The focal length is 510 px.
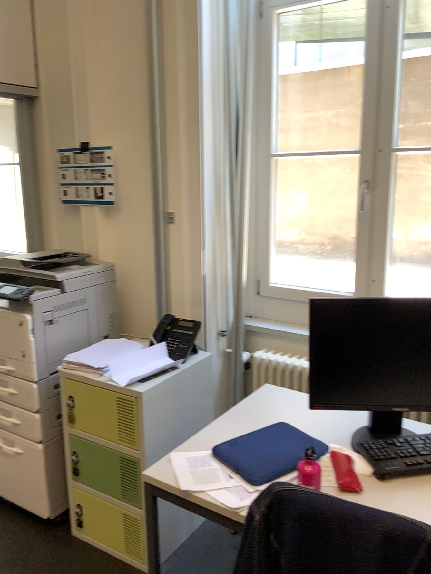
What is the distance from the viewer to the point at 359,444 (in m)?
1.71

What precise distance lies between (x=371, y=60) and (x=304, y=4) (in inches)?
17.8

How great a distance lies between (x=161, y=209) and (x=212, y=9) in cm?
97

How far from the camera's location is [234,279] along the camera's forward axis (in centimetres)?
259

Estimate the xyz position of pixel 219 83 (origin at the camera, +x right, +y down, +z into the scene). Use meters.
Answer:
(0.02, -0.99, 2.48)

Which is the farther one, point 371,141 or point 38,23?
point 38,23

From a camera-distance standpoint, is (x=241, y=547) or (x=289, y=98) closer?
(x=241, y=547)

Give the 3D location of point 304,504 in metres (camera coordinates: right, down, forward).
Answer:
(0.18, 0.44, 1.05)

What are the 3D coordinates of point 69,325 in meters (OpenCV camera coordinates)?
(-0.68, 0.18, 2.39)

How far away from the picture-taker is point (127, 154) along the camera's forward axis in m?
2.57

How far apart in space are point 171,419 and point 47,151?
1.68 meters

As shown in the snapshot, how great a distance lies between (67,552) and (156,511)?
493 mm

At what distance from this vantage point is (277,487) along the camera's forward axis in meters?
1.12

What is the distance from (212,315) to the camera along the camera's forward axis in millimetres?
2595

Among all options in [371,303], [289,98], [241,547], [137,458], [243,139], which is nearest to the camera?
[241,547]

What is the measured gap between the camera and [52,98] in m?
2.82

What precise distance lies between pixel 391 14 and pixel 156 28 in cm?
106

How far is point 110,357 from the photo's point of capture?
2262 mm

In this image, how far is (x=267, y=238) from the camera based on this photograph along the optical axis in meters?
2.77

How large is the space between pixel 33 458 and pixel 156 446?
0.69m

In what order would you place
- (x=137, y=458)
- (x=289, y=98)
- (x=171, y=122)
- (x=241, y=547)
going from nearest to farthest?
(x=241, y=547) → (x=137, y=458) → (x=171, y=122) → (x=289, y=98)

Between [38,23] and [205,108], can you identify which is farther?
[38,23]

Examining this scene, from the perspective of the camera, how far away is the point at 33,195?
301 cm
